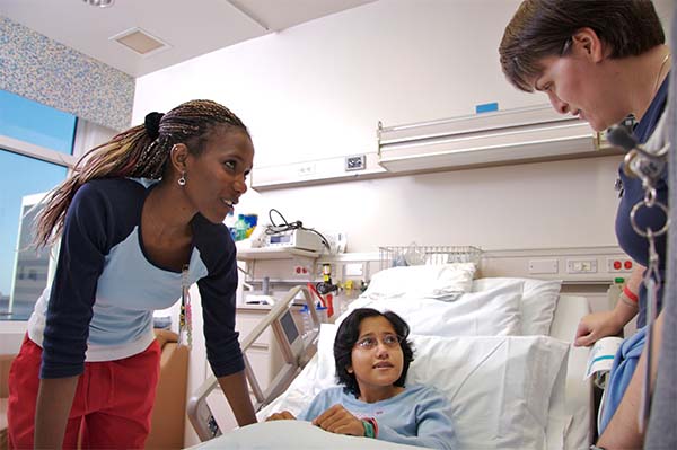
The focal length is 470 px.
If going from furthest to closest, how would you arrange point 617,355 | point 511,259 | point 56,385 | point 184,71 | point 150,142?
1. point 184,71
2. point 511,259
3. point 150,142
4. point 56,385
5. point 617,355

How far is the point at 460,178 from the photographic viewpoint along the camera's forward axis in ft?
9.20

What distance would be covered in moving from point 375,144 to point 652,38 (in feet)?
7.89

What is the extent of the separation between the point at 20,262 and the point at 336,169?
2.79 meters

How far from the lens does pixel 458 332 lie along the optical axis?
210 cm

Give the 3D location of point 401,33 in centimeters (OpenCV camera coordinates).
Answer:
(42, -129, 318)

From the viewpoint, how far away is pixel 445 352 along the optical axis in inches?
73.9

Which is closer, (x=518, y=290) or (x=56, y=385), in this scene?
(x=56, y=385)

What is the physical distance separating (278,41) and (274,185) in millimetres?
1229

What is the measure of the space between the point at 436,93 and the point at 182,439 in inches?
117

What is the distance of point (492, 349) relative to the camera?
5.82 ft

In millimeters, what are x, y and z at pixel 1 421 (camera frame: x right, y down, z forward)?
(-1744, 1016, 2445)

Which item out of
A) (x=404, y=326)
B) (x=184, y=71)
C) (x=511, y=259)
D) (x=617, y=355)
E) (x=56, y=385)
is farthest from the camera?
(x=184, y=71)

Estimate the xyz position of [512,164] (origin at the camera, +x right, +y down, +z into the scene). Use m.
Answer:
(0.98, -0.34, 2.65)

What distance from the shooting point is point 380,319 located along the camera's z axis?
1.87 m

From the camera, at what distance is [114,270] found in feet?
4.06

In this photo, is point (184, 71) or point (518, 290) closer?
point (518, 290)

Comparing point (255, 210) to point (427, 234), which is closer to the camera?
point (427, 234)

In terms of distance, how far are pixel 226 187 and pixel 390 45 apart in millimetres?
2313

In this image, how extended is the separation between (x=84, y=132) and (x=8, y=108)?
655mm

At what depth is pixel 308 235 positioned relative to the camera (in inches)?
118

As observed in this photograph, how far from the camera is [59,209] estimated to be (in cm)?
131

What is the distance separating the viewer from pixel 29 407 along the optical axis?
128 centimetres
